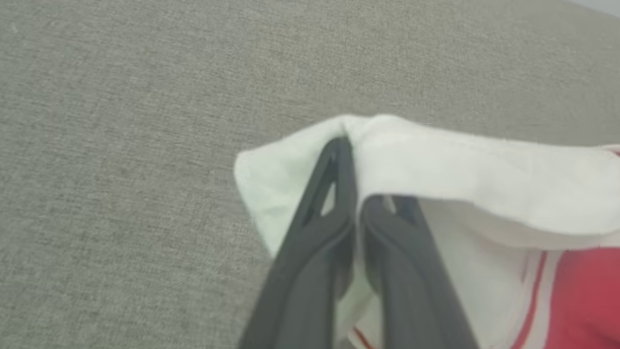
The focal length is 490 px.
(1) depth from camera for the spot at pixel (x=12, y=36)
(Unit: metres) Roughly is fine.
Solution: About 0.26 m.
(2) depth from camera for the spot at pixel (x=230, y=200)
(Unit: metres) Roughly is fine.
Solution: About 0.22 m.
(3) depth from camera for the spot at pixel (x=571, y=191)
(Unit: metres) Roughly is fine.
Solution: About 0.11 m.
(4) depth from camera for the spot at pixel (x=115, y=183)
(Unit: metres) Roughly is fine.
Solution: About 0.22 m.
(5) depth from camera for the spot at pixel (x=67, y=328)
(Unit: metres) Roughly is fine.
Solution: About 0.19 m.
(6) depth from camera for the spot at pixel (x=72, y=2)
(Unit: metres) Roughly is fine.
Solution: About 0.28 m.
